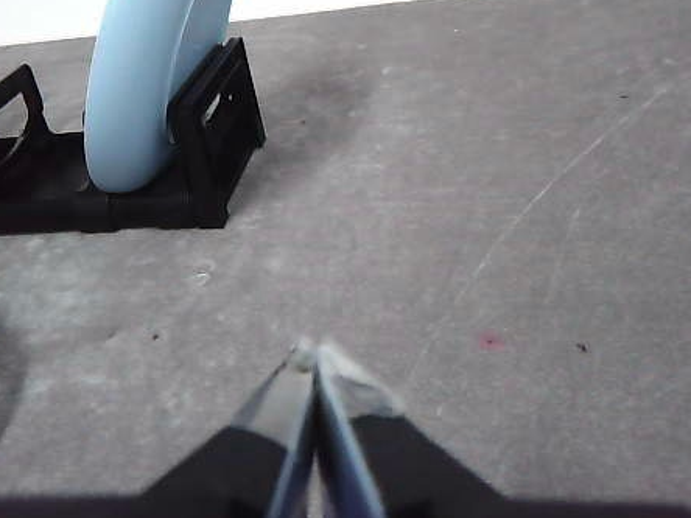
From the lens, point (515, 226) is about 374mm away.
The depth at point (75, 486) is 275mm.
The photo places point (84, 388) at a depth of 320mm.
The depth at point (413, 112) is 508mm.
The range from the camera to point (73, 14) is 789mm.
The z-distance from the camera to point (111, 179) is 391mm.
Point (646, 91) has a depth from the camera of 480mm.
